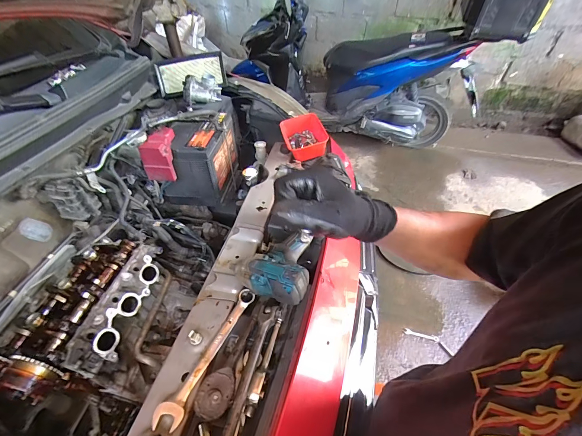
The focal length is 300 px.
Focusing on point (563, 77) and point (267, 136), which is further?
point (563, 77)

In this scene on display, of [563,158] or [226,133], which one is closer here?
[226,133]

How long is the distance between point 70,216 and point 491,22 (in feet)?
5.91

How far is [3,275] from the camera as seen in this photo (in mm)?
740

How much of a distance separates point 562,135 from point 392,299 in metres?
1.92

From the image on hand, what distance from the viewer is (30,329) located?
1.974ft

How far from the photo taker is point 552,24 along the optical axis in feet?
5.61

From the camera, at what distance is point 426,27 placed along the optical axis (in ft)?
6.50

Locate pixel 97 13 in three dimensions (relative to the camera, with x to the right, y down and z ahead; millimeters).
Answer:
(-572, -606, 882)

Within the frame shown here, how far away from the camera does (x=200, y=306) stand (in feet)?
1.71

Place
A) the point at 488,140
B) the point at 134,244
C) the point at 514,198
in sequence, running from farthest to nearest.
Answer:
the point at 488,140
the point at 514,198
the point at 134,244

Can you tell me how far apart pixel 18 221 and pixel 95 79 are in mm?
443

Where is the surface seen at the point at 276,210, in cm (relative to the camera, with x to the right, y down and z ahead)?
(-1.4, -0.7, 28.5)

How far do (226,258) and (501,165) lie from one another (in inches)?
90.61

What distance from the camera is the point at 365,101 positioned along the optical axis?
6.574 ft

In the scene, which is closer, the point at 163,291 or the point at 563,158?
the point at 163,291

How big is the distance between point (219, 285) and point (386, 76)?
1.71 meters

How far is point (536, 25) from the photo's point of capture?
1316mm

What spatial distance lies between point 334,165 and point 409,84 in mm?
1369

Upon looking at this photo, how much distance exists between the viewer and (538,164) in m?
2.10

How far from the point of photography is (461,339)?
1.35m

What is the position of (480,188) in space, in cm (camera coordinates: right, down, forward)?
(125.0, -19.5, 196.5)

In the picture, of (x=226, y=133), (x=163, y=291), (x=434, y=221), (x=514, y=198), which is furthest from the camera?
(x=514, y=198)
